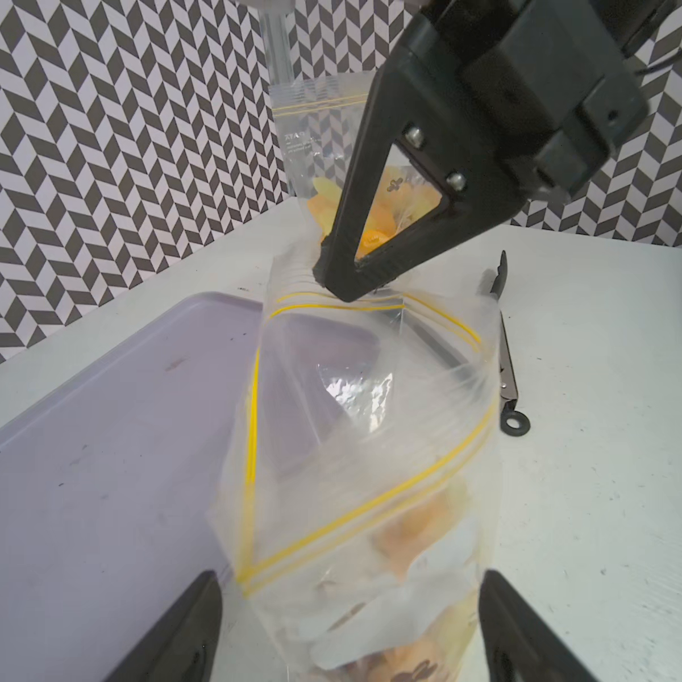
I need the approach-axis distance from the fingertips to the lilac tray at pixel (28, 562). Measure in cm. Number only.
11
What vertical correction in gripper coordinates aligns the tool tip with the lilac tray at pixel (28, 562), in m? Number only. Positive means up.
-0.14
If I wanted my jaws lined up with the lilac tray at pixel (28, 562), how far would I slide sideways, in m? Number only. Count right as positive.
-0.20
